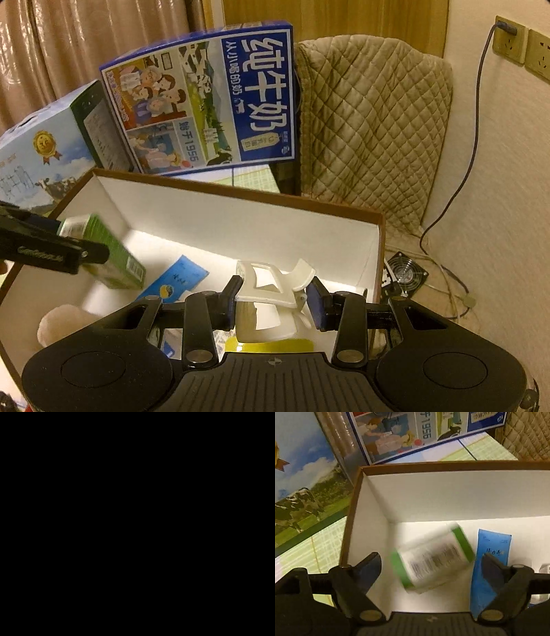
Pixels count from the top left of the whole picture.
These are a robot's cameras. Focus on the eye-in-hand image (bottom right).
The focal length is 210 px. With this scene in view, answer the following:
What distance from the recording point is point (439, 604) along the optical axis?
23.5 cm

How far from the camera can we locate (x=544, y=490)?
20.3cm

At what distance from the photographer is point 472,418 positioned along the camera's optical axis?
312 mm

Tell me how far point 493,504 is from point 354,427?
21.4cm

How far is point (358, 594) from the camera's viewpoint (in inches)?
3.10

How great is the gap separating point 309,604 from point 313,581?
31mm

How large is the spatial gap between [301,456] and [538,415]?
601mm

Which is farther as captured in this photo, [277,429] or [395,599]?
[395,599]

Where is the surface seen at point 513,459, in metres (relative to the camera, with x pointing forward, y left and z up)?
(0.317, -0.174, 0.111)

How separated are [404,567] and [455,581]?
2.63 inches

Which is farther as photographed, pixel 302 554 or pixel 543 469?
pixel 302 554

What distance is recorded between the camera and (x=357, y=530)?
0.18m

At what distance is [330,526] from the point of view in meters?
0.30

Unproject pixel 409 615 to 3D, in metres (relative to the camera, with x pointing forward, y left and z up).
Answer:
(0.064, 0.001, -0.031)

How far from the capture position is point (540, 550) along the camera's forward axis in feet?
0.79

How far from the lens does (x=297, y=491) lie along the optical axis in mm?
222

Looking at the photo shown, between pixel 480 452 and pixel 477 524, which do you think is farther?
pixel 480 452

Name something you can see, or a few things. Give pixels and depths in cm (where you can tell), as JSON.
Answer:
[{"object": "open box", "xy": [493, 496], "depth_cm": 22.1}, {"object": "blue pouch", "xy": [490, 549]}, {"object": "green carton", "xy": [435, 558]}]
